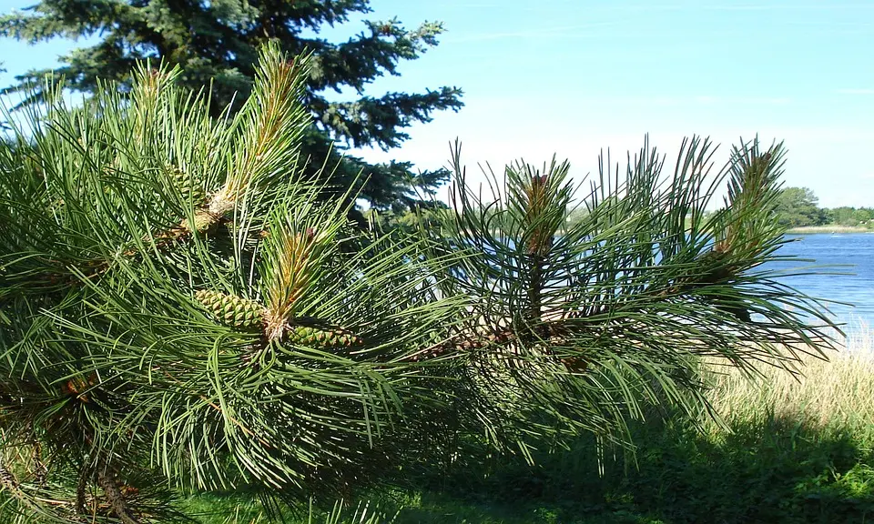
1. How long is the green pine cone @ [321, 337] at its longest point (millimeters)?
57 mm.
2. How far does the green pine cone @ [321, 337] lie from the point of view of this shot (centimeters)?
75.2 cm.
